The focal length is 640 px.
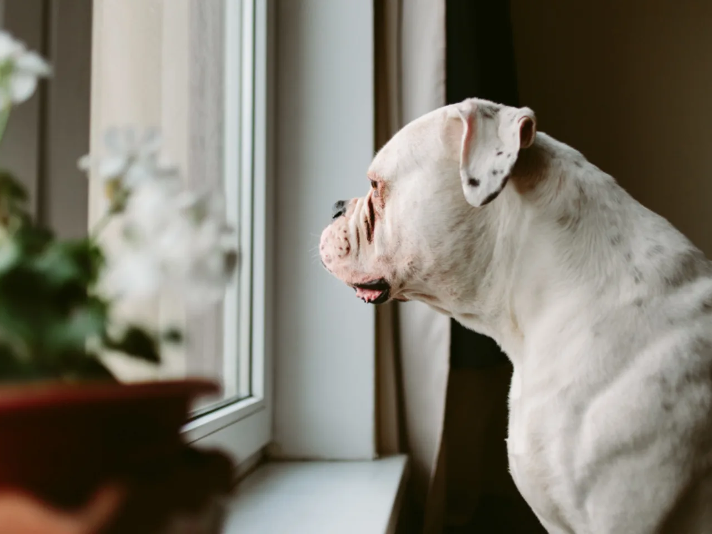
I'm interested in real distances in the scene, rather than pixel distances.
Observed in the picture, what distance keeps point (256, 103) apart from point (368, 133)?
25cm

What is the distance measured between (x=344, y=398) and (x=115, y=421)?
1108mm

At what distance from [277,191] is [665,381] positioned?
3.05 feet

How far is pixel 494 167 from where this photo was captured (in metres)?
0.72

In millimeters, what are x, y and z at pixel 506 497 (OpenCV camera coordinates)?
(448, 686, 1926)

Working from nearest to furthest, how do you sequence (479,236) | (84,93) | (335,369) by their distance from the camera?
(84,93) < (479,236) < (335,369)

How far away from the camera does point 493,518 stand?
1899mm

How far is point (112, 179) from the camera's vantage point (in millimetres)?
334

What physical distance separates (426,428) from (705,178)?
1.41 meters

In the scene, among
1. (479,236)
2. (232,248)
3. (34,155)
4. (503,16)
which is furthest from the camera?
(503,16)

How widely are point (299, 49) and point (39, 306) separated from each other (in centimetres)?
124

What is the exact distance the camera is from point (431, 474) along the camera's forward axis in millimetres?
1332

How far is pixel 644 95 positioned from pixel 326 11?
1.26 meters

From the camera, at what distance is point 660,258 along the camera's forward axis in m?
0.75

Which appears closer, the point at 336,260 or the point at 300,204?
the point at 336,260

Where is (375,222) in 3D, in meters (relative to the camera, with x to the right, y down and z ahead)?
(0.03, -0.06, 0.92)

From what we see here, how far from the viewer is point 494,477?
1.92m

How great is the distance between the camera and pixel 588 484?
27.1 inches

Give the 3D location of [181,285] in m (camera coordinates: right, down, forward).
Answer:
(-0.09, 0.01, 0.31)

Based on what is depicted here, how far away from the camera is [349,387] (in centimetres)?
137

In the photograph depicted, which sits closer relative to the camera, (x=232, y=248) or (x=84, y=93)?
(x=232, y=248)

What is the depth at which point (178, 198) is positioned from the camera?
32cm

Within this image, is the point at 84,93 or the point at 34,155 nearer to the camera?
the point at 34,155
